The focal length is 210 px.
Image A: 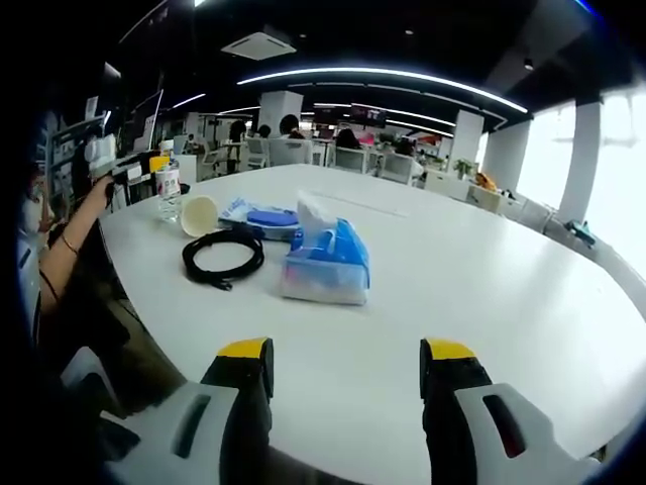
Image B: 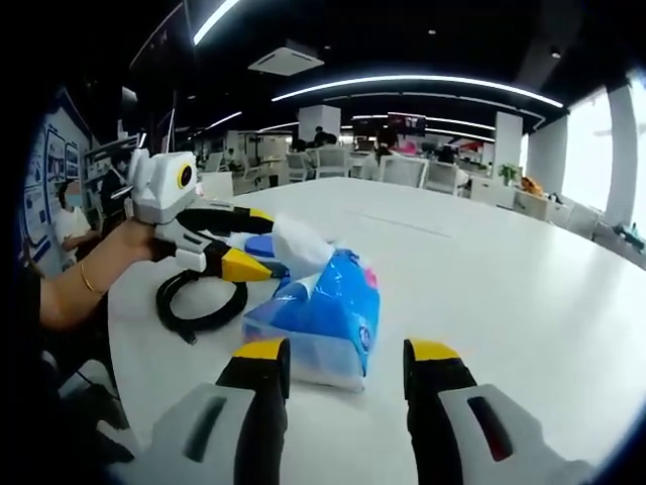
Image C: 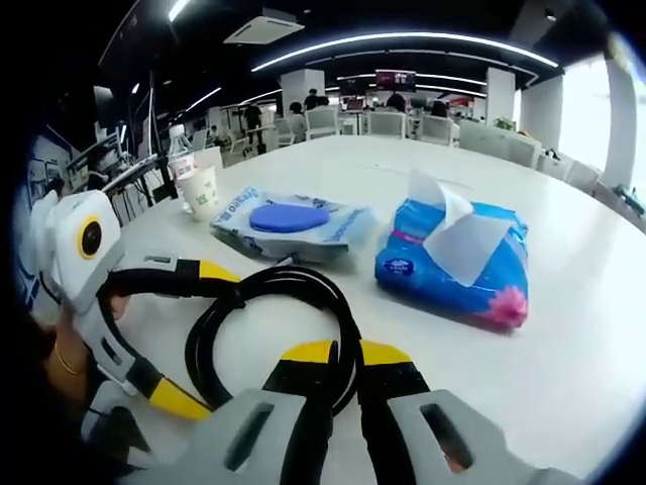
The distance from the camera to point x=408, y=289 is 16.1 centimetres.
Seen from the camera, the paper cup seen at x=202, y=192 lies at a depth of 28.9 centimetres.
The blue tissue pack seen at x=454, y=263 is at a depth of 14.2 centimetres.
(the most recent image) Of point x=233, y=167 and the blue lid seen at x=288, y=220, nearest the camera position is the blue lid seen at x=288, y=220.
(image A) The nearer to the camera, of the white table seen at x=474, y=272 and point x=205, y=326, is point x=205, y=326.
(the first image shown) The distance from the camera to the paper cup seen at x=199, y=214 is 32.5 centimetres.
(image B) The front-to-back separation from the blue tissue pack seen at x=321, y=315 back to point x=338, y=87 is 409.1 centimetres.
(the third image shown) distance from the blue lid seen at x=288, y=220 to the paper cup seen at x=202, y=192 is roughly 17.8 centimetres
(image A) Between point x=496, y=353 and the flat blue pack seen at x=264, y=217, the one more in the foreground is point x=496, y=353.
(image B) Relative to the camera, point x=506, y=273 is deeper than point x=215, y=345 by 12.4 centimetres.
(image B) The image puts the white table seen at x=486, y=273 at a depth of 29.3 centimetres.
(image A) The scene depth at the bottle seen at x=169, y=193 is 32.6 centimetres.
